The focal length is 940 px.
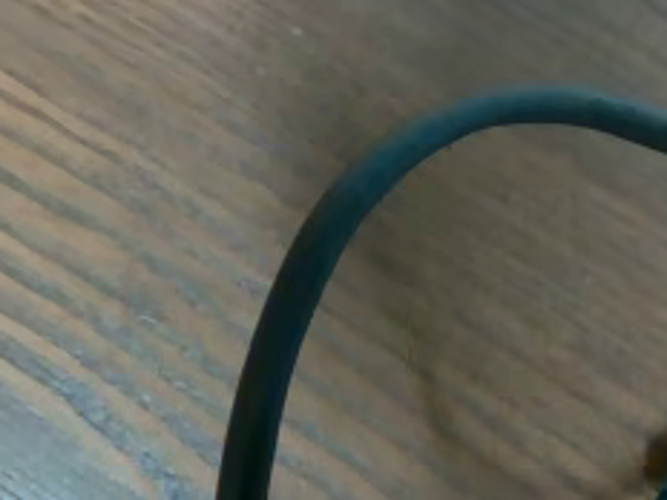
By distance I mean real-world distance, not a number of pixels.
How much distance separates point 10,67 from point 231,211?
7.6cm

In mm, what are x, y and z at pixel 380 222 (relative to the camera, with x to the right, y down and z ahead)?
(12, -8, 269)

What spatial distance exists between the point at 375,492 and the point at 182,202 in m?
0.096

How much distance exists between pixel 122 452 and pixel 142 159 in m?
0.081

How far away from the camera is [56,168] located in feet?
0.841

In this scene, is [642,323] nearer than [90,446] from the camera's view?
No

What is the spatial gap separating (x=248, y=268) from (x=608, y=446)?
0.112m

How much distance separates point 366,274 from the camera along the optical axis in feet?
0.872

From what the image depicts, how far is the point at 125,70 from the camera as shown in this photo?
0.264m

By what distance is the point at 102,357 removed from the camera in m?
0.251

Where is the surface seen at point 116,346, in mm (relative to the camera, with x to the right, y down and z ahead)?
(-60, 27, 252)

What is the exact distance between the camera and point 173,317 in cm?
25.5

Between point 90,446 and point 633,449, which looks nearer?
point 90,446

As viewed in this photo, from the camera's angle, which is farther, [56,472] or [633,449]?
[633,449]

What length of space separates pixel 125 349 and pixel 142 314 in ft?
0.035

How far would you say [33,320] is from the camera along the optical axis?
0.249 metres

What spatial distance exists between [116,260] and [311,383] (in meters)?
0.064

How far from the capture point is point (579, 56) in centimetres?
28.6

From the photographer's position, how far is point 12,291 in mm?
249

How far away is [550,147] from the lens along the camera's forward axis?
0.919 ft

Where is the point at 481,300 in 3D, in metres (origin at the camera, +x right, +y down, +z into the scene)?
(0.041, 0.014, 0.270)
